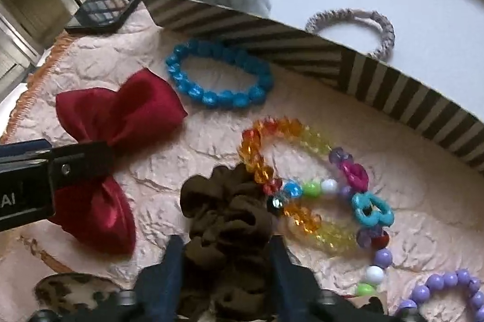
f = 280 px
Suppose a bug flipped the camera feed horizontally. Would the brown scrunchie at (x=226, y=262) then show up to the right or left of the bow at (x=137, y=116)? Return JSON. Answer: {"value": "left"}
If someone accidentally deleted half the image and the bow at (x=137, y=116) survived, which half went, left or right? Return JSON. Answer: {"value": "right"}
